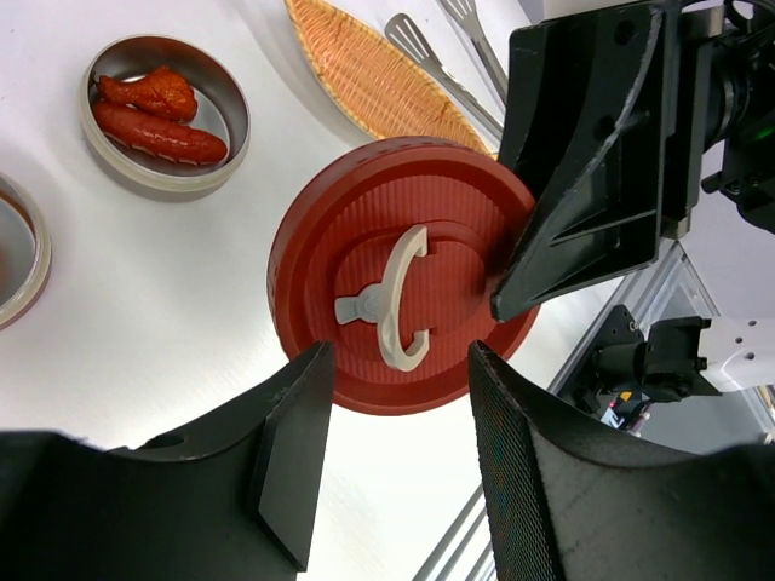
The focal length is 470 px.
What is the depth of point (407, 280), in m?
0.183
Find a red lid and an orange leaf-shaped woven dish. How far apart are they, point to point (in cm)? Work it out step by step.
Red lid: at (391, 187), depth ≈ 17.0 cm
Orange leaf-shaped woven dish: at (383, 91), depth ≈ 49.6 cm
Offset in the image plane ≈ 17.3 cm
Depth offset = 49.6 − 17.0 = 32.6 cm
Straight-line distance = √(offset in the image plane² + depth offset²) = √(17.3² + 32.6²) = 36.9 cm
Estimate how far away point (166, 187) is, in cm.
33.7
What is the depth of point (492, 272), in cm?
20.1
